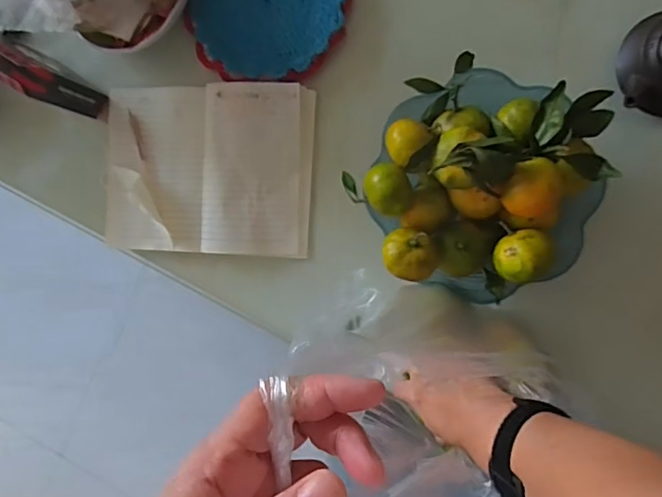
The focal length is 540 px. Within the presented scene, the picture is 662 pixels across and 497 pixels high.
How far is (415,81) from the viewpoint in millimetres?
535

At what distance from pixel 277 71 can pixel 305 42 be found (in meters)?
0.045

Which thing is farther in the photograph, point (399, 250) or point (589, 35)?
point (589, 35)

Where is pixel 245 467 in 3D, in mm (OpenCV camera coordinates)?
(-33, 85, 207)

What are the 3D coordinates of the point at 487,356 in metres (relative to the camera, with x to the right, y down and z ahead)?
(0.147, 0.103, 0.512)

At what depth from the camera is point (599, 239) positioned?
626 millimetres

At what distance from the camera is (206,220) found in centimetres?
65.0

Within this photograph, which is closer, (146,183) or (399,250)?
(399,250)

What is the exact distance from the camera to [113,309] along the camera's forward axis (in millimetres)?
1235

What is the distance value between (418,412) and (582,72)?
41.4 centimetres

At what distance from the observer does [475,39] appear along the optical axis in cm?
63.0

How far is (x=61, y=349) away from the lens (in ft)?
4.161

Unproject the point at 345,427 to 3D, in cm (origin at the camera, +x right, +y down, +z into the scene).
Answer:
(0.6, 7.2, 21.7)

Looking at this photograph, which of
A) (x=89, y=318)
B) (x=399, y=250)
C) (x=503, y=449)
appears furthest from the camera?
(x=89, y=318)

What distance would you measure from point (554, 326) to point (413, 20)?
395 millimetres

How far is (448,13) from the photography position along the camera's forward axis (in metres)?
0.628

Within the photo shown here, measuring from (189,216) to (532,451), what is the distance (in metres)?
0.460

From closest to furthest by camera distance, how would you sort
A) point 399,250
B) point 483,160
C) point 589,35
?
point 483,160 → point 399,250 → point 589,35

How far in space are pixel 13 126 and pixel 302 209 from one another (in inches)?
16.85

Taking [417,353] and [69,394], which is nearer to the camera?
[417,353]

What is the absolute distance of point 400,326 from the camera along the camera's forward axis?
0.549 metres

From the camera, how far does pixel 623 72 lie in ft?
1.858

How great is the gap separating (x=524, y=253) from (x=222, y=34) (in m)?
0.421
